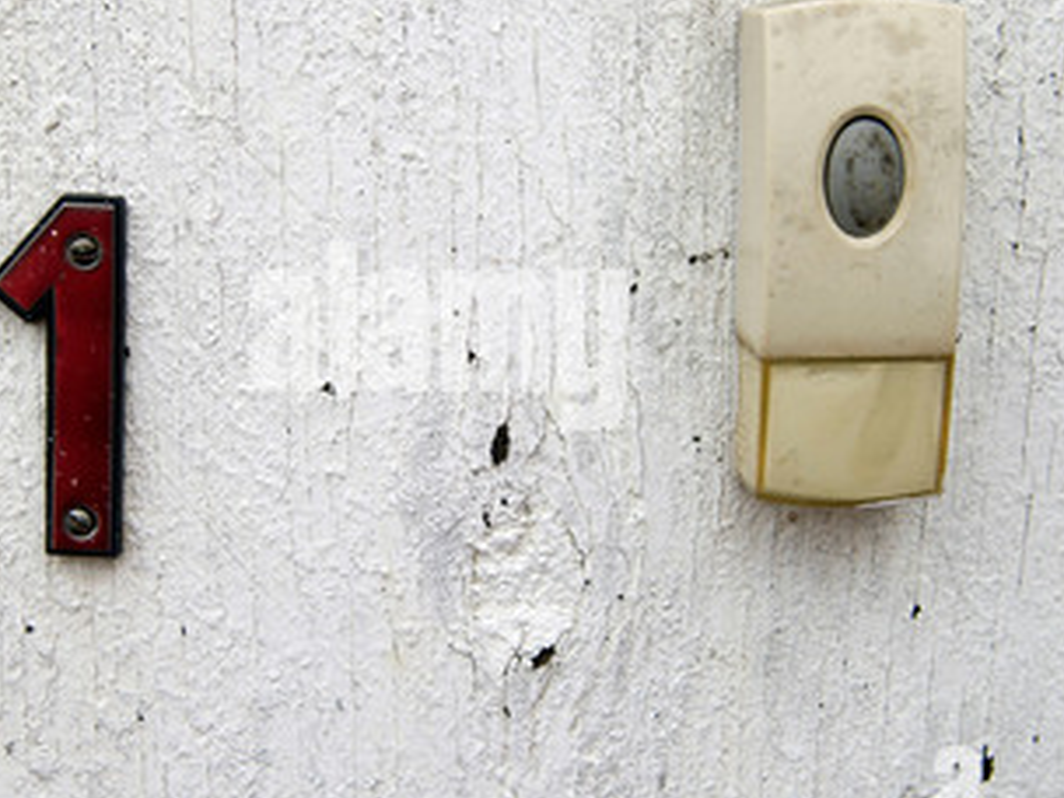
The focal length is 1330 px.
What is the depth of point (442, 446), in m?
0.238
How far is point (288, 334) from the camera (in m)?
0.233
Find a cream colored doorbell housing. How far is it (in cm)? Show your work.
Position in the image: (848, 246)
Endpoints: (838, 502), (855, 1)
Apparent size = sqrt((855 - 838)^2 + (502 - 1)^2) = 501 px
Real size ≈ 8.1 cm
Distance from the camera = focal length * real size / apparent size = 1330 * 8.1 / 501 = 21.5 cm
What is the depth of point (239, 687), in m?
0.243
